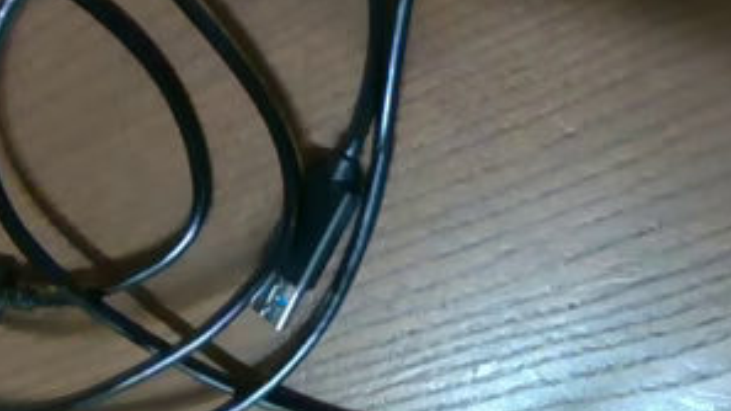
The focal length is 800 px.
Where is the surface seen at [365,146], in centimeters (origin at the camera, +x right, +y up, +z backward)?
(0.0, 1.4, -19.1)

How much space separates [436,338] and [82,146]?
103 millimetres

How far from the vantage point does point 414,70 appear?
0.607ft

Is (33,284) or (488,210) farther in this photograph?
(33,284)

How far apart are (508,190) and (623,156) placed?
1.06 inches

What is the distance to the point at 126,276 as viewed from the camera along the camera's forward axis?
0.701 ft

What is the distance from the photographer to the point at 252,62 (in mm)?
195

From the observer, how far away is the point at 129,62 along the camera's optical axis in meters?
0.20

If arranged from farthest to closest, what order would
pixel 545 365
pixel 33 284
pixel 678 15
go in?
pixel 33 284
pixel 545 365
pixel 678 15

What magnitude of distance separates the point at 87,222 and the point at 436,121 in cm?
9.7

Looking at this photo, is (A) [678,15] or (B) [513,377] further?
(B) [513,377]

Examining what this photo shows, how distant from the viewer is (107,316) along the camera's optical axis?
0.705 feet

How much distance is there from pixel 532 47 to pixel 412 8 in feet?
0.09

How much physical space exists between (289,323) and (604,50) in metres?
0.10

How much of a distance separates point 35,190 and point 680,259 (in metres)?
0.16

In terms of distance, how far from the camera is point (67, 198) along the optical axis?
216mm

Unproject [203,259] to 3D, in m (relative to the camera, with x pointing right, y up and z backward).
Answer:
(-0.041, -0.014, -0.208)

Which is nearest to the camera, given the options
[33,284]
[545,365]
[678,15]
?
[678,15]

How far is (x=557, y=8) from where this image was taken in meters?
0.17

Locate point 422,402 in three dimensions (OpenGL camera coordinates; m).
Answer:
(0.015, -0.050, -0.199)

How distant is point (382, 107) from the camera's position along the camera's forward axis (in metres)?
0.19

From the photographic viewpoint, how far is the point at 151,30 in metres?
0.20

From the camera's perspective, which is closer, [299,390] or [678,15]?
[678,15]
